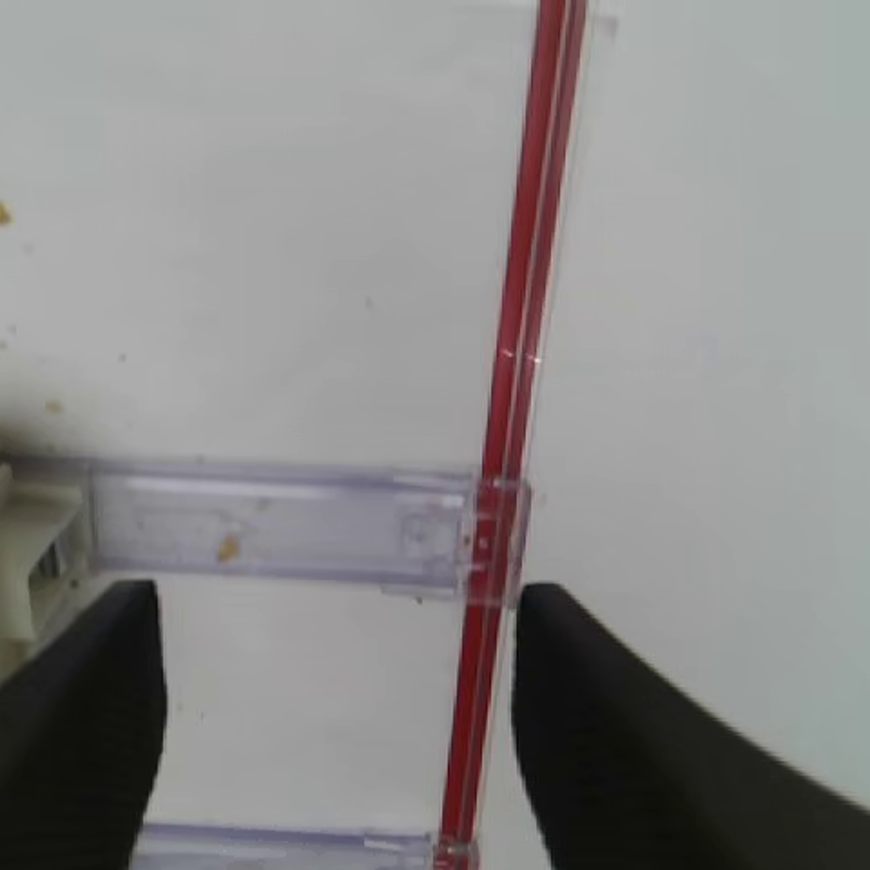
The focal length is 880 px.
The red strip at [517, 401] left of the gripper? no
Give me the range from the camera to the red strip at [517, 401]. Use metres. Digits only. 0.226
